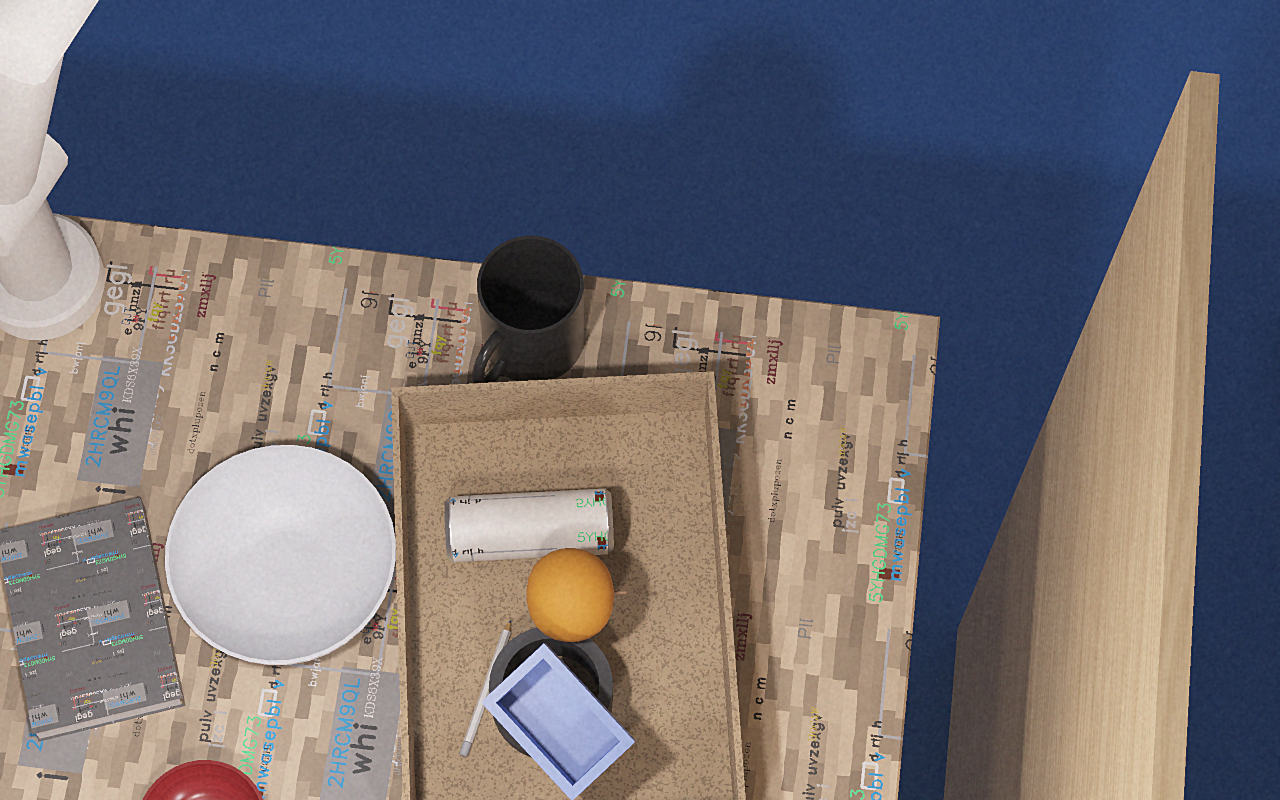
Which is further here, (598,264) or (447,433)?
(598,264)

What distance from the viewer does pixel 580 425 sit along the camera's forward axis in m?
2.27

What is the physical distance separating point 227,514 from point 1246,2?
5.776 ft

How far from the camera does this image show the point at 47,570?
2.20 meters

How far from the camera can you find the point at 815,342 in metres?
2.31

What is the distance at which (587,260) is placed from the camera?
10.905ft

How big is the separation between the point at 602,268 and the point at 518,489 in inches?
43.11

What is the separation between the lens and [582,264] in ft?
10.90

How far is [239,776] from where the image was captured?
2.14 m

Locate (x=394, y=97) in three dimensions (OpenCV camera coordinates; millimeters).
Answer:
(-304, -375, 3401)

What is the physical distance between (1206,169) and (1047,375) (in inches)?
55.56

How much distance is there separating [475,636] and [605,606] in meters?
0.14

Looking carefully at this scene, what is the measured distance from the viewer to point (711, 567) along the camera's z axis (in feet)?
7.31

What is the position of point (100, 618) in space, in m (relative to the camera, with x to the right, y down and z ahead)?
(-0.429, 0.174, 2.185)

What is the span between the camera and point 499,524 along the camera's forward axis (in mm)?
2185

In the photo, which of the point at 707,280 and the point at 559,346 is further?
the point at 707,280

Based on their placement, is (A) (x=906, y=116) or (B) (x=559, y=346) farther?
(A) (x=906, y=116)
